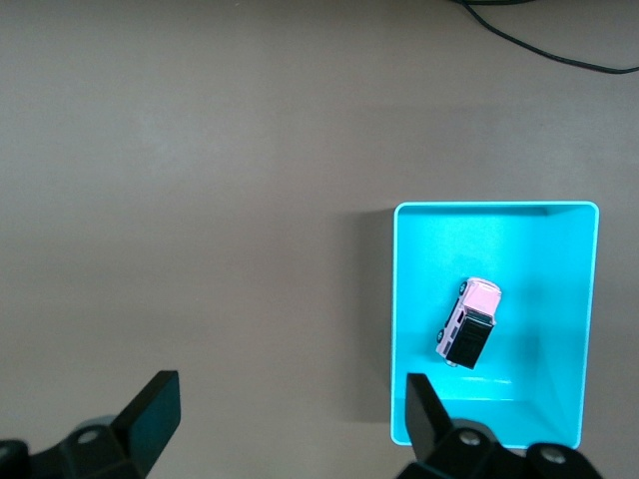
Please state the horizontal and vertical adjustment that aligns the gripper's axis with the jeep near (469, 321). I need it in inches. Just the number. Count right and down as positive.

[8.5, 3.6]

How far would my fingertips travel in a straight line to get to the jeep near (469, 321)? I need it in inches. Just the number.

16.6

